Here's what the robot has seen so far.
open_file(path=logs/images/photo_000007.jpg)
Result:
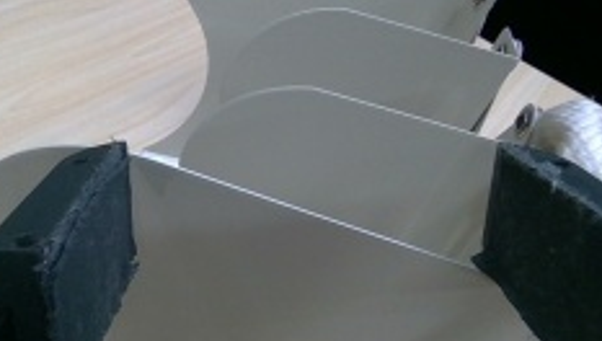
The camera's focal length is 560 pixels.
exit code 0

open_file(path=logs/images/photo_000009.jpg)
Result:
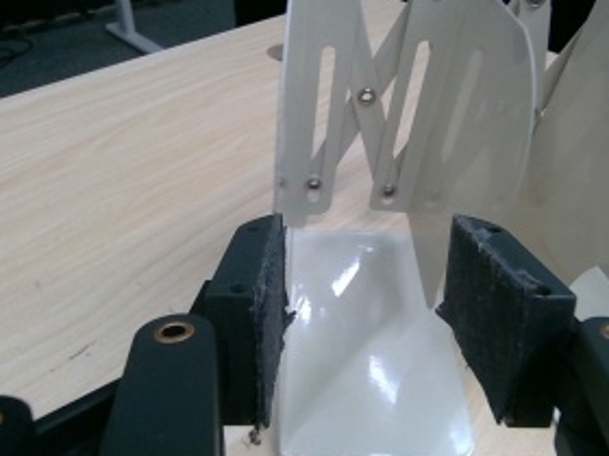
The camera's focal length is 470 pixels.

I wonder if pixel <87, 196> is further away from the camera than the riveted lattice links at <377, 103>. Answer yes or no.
yes

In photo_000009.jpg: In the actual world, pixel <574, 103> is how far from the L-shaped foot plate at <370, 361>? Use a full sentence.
A straight line from pixel <574, 103> to the L-shaped foot plate at <370, 361> would be 6.1 inches long.

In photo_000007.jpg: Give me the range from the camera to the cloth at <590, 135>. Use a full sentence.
The z-distance from the camera to the cloth at <590, 135> is 5.8 inches.

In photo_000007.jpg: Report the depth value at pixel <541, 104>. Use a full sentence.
From the look of it, pixel <541, 104> is 19.6 inches from the camera.

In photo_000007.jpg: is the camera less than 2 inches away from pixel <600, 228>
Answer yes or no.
no

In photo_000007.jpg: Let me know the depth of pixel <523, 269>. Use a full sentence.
Along the camera's viewing axis, pixel <523, 269> is 3.7 inches out.

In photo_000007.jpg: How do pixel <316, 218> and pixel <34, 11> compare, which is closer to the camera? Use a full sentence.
Of pixel <316, 218> and pixel <34, 11>, the lower depth value goes to pixel <316, 218>.

